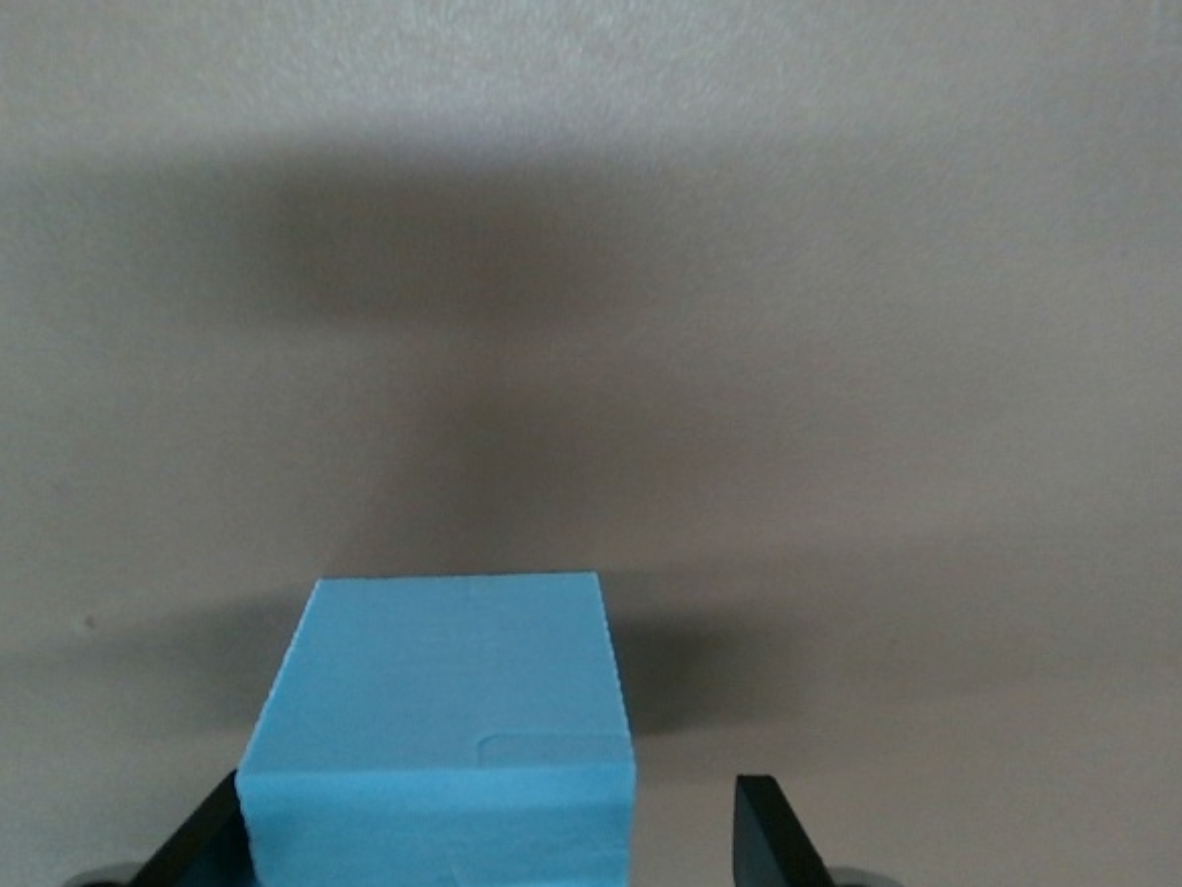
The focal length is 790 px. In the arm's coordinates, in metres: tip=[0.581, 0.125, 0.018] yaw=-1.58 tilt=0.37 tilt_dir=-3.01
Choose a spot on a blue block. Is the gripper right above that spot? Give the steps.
Blue block: at (435, 782)
Spot straight below the gripper: (506, 789)
Offset right in the image ≈ -0.009 m
Offset up in the image ≈ 0.036 m
Image right, in the arm's axes = (cos(yaw), sin(yaw)) = (cos(-1.58), sin(-1.58)) = (-0.009, -1.000)
Image up, in the arm's axes = (-sin(yaw), cos(yaw)) = (1.000, -0.009)
Move = offset right × image right + offset up × image up = -0.009 × (-0.009, -1.000) + 0.036 × (1.000, -0.009) = (0.036, 0.009) m
New position = tip + move = (0.581, 0.125) + (0.036, 0.009) = (0.617, 0.134) m
Length of the move = √(0.036² + 0.009²) = 0.037 m
Lined up (within 0.02 m)? 0.037 ≥ 0.02, so no
